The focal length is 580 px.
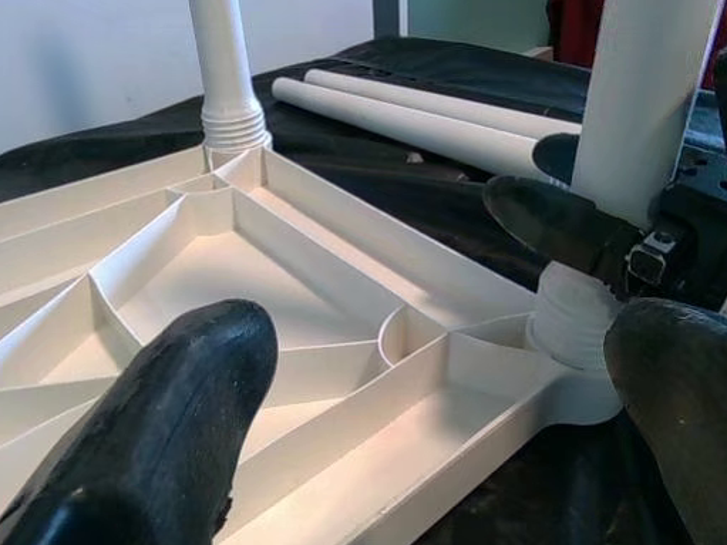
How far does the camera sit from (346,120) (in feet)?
1.76

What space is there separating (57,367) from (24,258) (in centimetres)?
9.0

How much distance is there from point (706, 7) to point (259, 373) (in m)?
0.16

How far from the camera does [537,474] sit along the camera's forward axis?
0.681 ft

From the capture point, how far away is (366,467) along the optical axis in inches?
8.21

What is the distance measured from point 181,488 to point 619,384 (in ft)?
0.23

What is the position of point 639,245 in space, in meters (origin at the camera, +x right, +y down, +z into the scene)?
(0.088, -0.009, 0.179)

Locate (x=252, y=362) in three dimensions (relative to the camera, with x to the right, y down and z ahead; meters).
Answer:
(-0.017, 0.014, 0.088)

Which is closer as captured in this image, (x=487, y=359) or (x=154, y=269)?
(x=487, y=359)

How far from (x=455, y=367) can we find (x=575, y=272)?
2.50 inches

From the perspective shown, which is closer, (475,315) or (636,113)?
(636,113)

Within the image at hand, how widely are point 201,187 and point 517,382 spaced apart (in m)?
0.25

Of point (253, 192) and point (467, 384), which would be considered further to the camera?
point (253, 192)

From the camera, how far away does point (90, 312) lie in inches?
11.01

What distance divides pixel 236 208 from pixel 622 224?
0.24 metres

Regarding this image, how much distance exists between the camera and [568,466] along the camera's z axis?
0.21m

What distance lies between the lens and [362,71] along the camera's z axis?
72.3 cm

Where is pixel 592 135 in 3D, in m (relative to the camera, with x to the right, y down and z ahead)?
(0.077, -0.046, 0.189)

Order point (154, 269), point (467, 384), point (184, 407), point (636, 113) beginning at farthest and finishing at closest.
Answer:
point (154, 269)
point (467, 384)
point (636, 113)
point (184, 407)

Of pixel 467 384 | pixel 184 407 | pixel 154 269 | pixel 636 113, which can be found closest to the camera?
pixel 184 407

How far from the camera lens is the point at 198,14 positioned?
1.267ft

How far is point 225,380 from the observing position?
0.08 meters

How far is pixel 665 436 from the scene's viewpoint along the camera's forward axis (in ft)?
0.27
